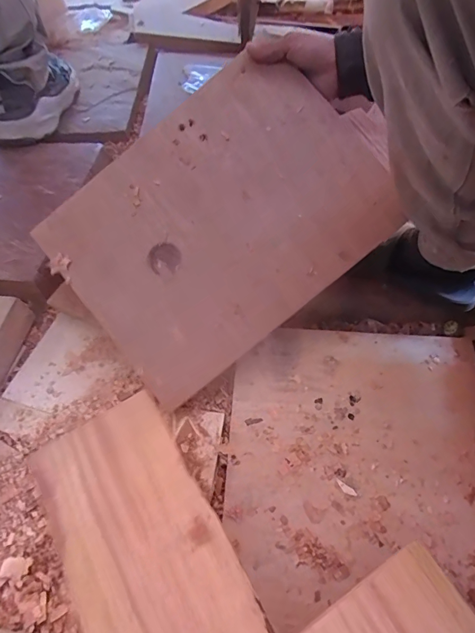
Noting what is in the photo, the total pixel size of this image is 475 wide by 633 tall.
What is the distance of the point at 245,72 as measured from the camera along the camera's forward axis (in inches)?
19.64

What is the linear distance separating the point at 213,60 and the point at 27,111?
392mm

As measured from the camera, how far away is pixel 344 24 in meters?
1.071

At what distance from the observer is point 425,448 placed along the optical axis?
0.470 meters

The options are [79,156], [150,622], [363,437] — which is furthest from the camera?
[79,156]

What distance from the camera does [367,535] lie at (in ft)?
1.393

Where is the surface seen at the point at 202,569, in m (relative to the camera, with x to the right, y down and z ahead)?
(-0.028, 0.202, 0.317)

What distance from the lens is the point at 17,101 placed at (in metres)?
0.702

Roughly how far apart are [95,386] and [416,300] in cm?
46.0

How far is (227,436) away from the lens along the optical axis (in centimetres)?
48.7

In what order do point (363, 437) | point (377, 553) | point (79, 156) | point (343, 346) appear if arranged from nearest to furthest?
1. point (377, 553)
2. point (363, 437)
3. point (343, 346)
4. point (79, 156)

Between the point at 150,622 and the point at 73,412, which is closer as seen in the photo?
the point at 150,622

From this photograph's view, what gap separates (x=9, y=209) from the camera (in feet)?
2.131

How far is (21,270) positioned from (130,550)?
0.410m

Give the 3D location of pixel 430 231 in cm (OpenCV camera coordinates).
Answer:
(22.7, -9.9, 46.7)

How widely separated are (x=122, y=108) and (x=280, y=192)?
505mm

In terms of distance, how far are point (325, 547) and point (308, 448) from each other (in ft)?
0.334

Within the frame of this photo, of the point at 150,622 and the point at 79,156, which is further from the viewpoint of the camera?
the point at 79,156

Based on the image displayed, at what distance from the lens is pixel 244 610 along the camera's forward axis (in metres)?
0.303

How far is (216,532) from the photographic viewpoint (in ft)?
1.088

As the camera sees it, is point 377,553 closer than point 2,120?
Yes

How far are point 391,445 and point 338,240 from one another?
0.253 meters

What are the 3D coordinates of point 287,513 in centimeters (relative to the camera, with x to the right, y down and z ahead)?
(5.4, 21.7, 43.6)
